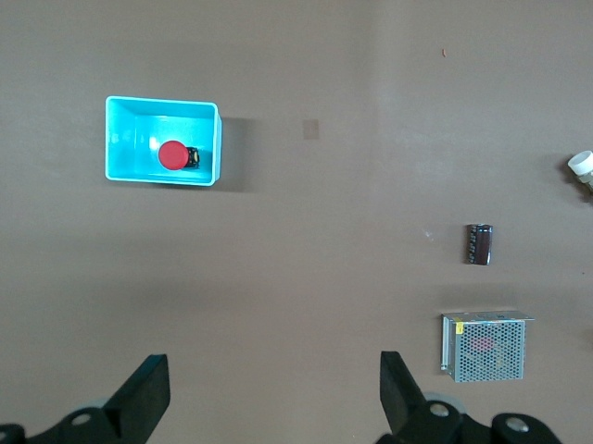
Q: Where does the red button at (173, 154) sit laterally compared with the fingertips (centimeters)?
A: left 15.3 cm
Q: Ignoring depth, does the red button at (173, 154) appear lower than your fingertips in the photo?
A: no
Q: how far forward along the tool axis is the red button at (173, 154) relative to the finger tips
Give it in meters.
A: 0.311 m
